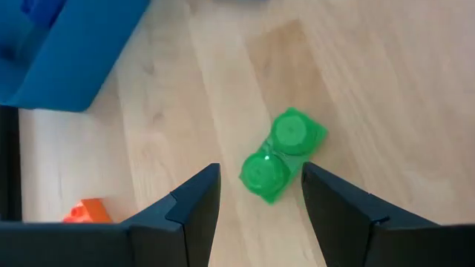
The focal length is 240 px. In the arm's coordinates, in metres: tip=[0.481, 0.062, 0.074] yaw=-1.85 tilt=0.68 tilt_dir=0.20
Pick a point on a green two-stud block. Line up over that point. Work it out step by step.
Green two-stud block: pixel (282, 151)
Where the gripper would land: (283, 182)
Gap right in the picture ≈ 0.000 m
Gap up in the picture ≈ 0.021 m
Picture right, in the arm's axes = (cos(yaw), sin(yaw)) = (cos(-1.85), sin(-1.85)) = (-0.276, -0.961)
Picture up, in the arm's axes = (-sin(yaw), cos(yaw)) = (0.961, -0.276)
Move = gap right × picture right + gap up × picture up = 0.000 × (-0.276, -0.961) + 0.021 × (0.961, -0.276) = (0.020, -0.006) m
New position = tip + move = (0.481, 0.062) + (0.020, -0.006) = (0.501, 0.056) m
Distance to move = √(0.020² + (-0.006)²) = 0.021 m
Lined up before moving (within 0.02 m)? 0.021 ≥ 0.02, so no
